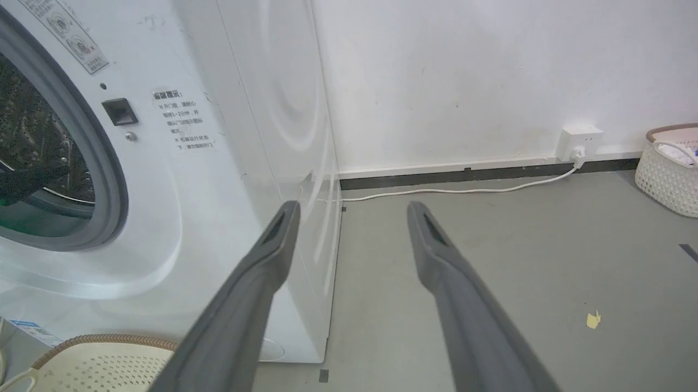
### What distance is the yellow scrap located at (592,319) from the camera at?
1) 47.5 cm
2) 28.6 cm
1

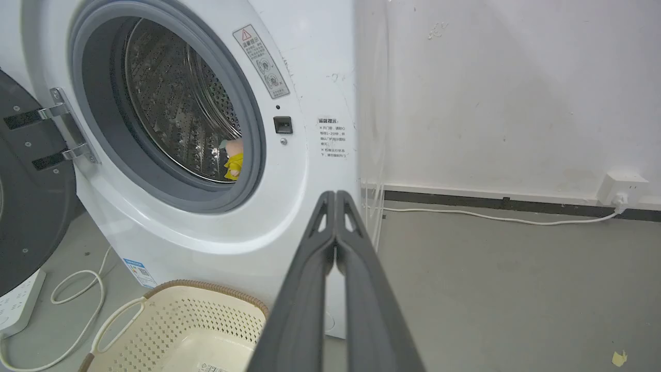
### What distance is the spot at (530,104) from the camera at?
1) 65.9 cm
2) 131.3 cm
1

